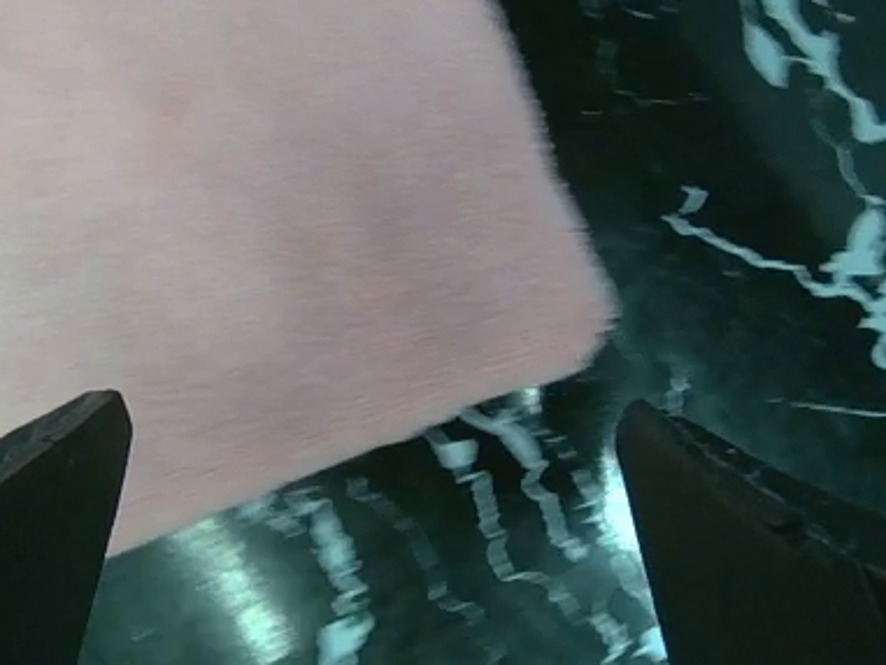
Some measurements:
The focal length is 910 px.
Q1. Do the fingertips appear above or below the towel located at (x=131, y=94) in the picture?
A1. In the picture, the fingertips are below the towel located at (x=131, y=94).

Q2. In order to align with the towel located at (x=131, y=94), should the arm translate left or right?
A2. Relative to the gripper, the towel located at (x=131, y=94) is on the left.

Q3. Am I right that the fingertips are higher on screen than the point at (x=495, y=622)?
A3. Yes.

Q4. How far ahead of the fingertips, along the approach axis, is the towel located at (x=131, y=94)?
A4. The along-axis distance from the fingertips to the towel located at (x=131, y=94) works out to 9.9 centimeters.

